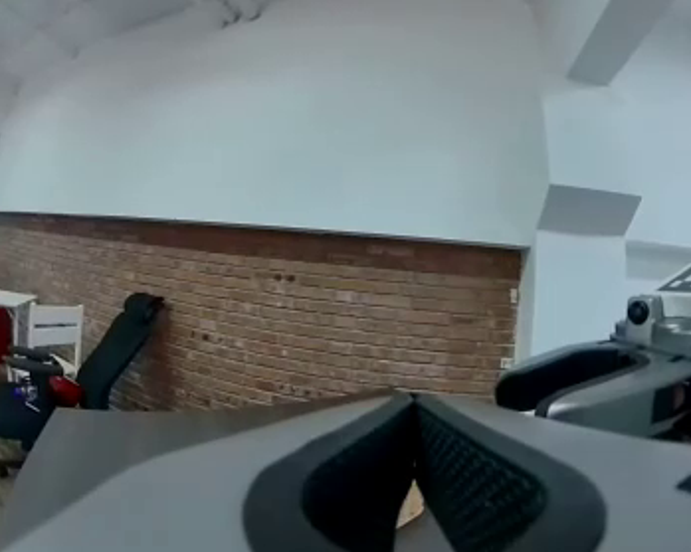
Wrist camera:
<question>the depth at pixel [482, 475] (cm)? No need to be exact. Digits only.</question>
<answer>7</answer>
<question>From where this photo was taken, how far away is pixel [616, 64] (cm)? No need to be exact. Digits only.</question>
<answer>69</answer>
<question>For pixel [460, 105] and pixel [626, 24], whose distance to the camera is larger?</question>
<answer>pixel [460, 105]</answer>
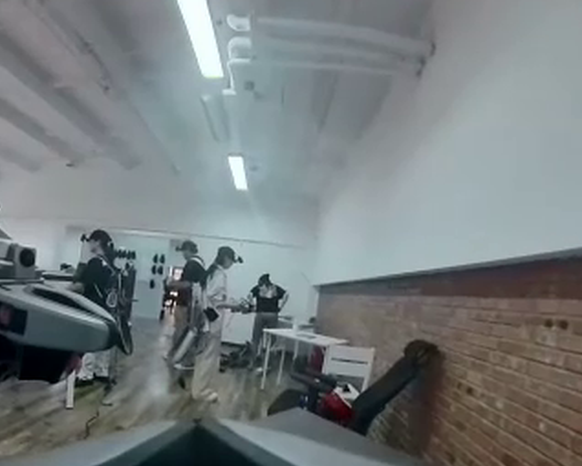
<question>the depth at pixel [10, 452] (cm)? No need to be exact. Digits only.</question>
<answer>71</answer>
<question>From where this photo was taken, how far away is pixel [160, 137] (cm)? No need to be exact. Digits only.</question>
<answer>417</answer>
<question>For pixel [346, 236] and pixel [129, 222], whose distance to the camera is larger?</question>
<answer>pixel [129, 222]</answer>
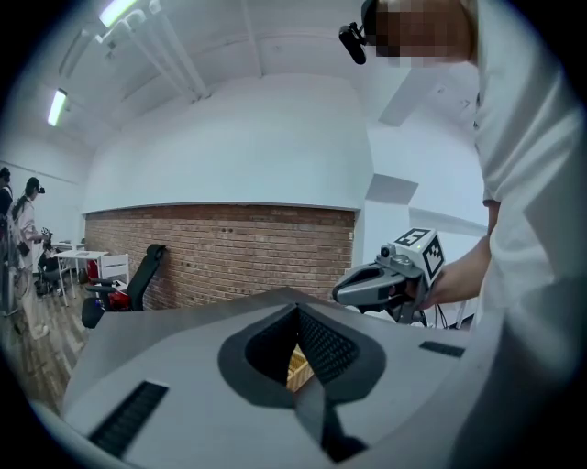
<question>the depth at pixel [337, 118] (cm)? No need to be exact. Digits only.</question>
<answer>105</answer>
<question>From where this photo was taken, how far away is pixel [211, 206] (cm)? No need to be exact. Digits only.</question>
<answer>117</answer>
